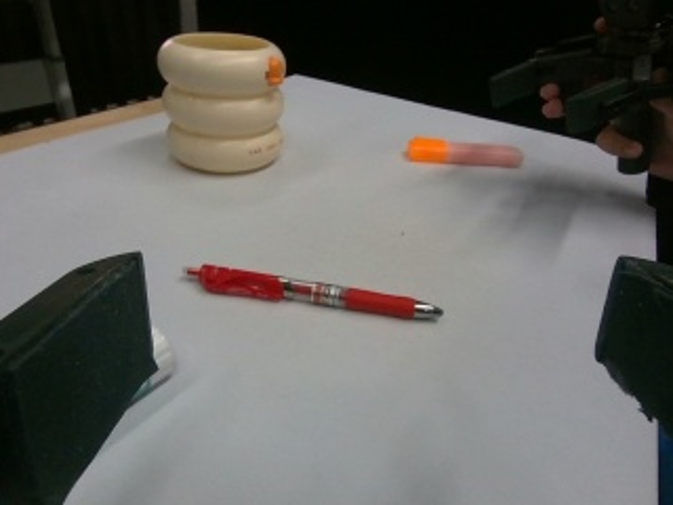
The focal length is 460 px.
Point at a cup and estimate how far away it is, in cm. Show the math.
Position in the image: (223, 68)
Opposite edges: (162, 102), (282, 102)
Size in pixels = 282 - 162 = 120 px
Physical size ≈ 9.8 cm
Depth = focal length · physical size / size in pixels = 460 · 9.8 / 120 = 37.6 cm
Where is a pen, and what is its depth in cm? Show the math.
Position in the image: (226, 280)
Opposite edges: (187, 275), (441, 314)
Size in pixels = √((441 - 187)² + (314 - 275)²) = 257 px
Physical size ≈ 15.0 cm
Depth = focal length · physical size / size in pixels = 460 · 15.0 / 257 = 26.8 cm
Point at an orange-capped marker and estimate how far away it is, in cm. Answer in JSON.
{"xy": [427, 150], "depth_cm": 45.3}
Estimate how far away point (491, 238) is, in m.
0.341
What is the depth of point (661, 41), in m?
0.319
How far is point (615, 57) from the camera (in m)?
0.337
